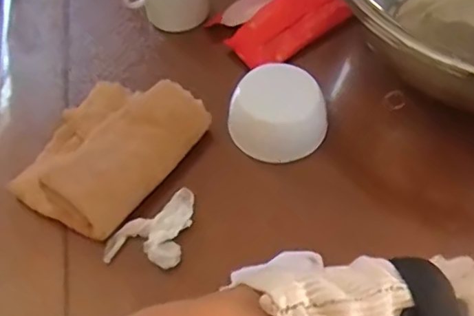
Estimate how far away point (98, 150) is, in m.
0.457
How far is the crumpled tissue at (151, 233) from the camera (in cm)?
45.7
